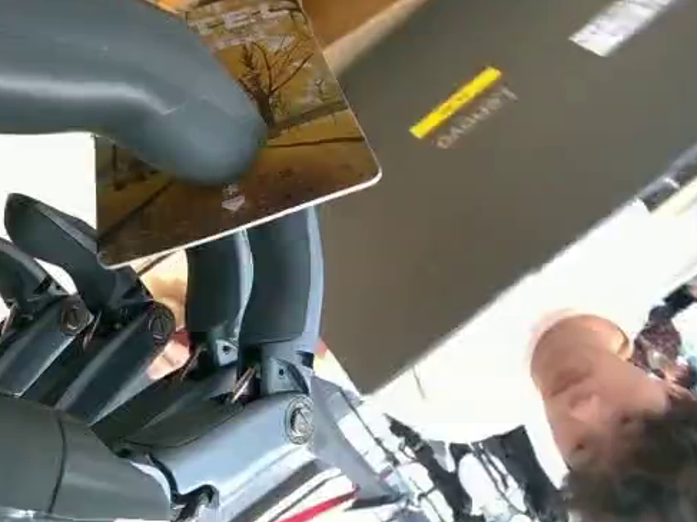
<question>How far into the scene is the point at (x=331, y=446), counting from the camera? Give it in m.</question>
<answer>Around 3.702 m.</answer>
<question>How far from the camera would you say the point at (x=351, y=249) is? Give it in m.</question>
<answer>Around 0.445 m.</answer>
<question>The point at (x=677, y=117) — depth? Give it in m.</question>
<answer>Around 0.401 m.</answer>
<question>Looking at this photo, is the point at (x=594, y=43) farther from the camera than the point at (x=337, y=464)? Return a boolean.</question>
<answer>False</answer>
